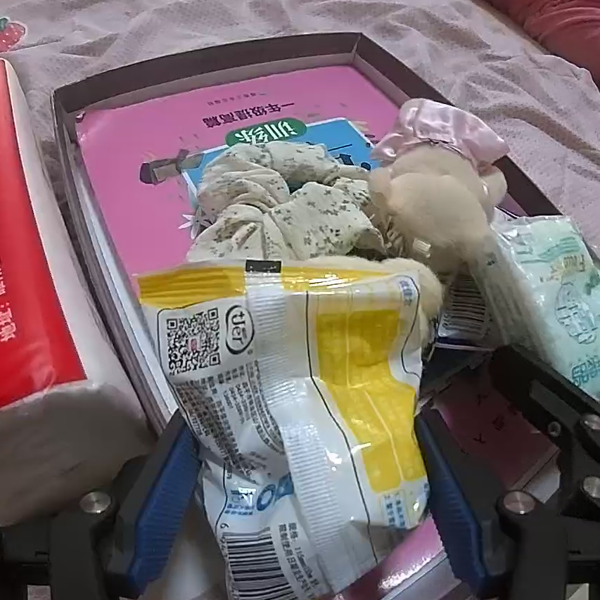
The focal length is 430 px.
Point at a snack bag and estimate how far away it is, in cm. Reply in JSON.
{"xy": [292, 368], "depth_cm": 10.7}
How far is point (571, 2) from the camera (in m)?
0.38
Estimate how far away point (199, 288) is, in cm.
10.6
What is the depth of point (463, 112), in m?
0.20
